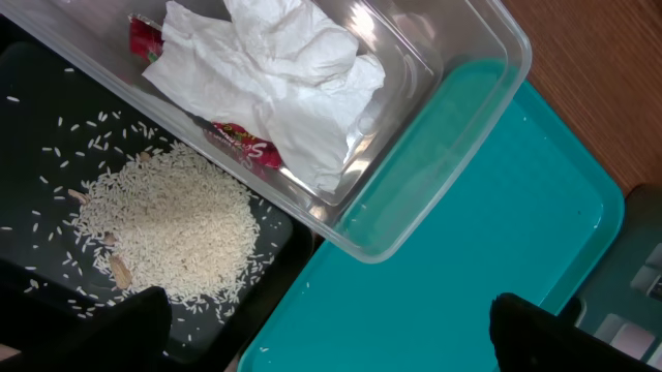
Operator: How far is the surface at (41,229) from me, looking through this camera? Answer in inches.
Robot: about 10 in
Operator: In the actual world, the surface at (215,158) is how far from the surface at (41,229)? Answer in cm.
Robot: about 16 cm
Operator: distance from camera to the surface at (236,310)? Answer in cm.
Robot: about 31 cm
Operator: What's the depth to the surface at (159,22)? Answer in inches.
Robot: about 10 in
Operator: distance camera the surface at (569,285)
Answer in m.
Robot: about 0.40 m
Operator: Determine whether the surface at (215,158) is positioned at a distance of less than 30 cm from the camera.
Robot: yep
